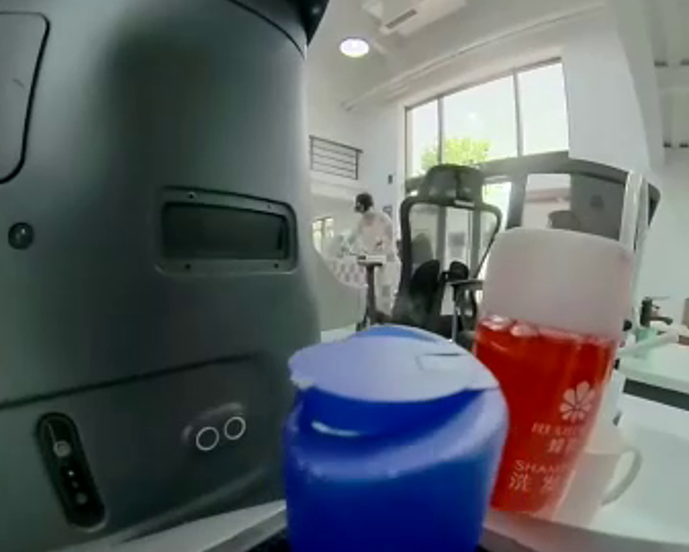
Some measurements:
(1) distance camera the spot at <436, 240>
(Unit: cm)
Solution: 135.2
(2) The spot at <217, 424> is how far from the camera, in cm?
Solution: 21.5
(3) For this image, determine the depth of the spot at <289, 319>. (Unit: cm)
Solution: 28.4
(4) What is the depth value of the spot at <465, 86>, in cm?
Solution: 525.4
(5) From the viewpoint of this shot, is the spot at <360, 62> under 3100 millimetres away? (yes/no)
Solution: no
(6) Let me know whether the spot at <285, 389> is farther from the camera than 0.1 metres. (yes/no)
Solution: yes
